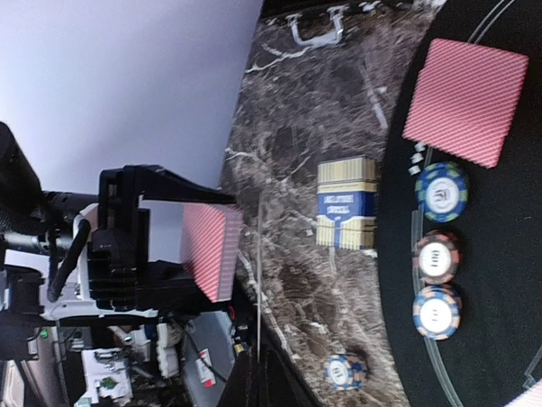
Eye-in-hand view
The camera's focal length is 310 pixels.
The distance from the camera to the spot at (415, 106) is 23.7 cm.
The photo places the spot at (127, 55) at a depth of 48.8 cm.
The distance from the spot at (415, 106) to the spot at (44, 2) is 61.0 cm.
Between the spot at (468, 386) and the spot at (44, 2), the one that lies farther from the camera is the spot at (44, 2).
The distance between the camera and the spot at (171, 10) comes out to 48.8 cm.
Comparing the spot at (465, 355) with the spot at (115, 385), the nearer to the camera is the spot at (465, 355).
